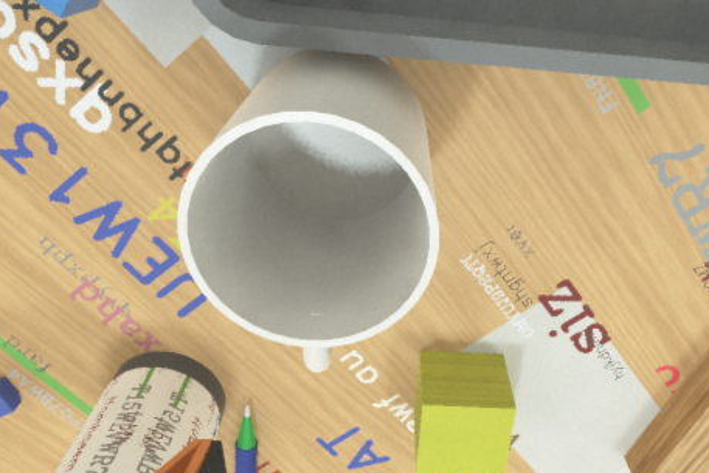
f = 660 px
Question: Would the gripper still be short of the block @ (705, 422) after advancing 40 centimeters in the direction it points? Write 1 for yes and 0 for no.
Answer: 0

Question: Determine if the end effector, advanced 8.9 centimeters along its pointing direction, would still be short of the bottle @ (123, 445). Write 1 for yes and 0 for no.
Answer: 1

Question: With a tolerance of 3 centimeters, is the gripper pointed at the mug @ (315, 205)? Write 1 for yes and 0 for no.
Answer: 0

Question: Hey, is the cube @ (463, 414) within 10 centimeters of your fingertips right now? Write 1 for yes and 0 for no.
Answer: 0

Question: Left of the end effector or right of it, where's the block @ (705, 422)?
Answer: Right.

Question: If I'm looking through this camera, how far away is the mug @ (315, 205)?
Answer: About 32.5 centimeters from the camera.

